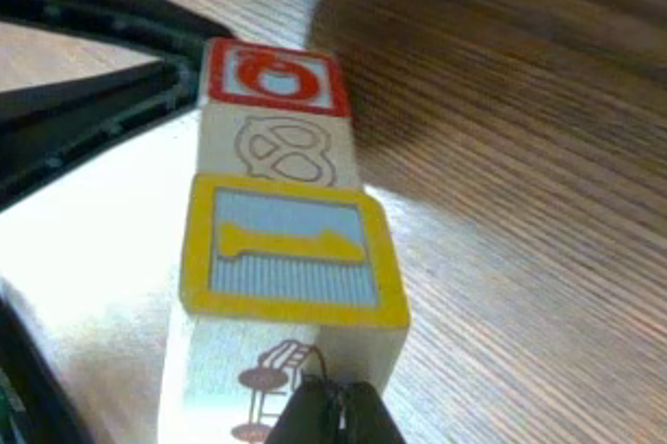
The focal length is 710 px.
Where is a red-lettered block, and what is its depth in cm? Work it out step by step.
Pixel: (258, 74)
Opposite edges: (207, 68), (344, 88)
Apparent span = sqrt((344 - 207)**2 + (88 - 68)**2) = 138 px
True span ~ 2.8 cm
Distance = focal length * true span / apparent span = 710 * 2.8 / 138 = 14.4 cm
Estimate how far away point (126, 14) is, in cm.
14.7
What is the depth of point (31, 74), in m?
0.350
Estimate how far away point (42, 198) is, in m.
0.387
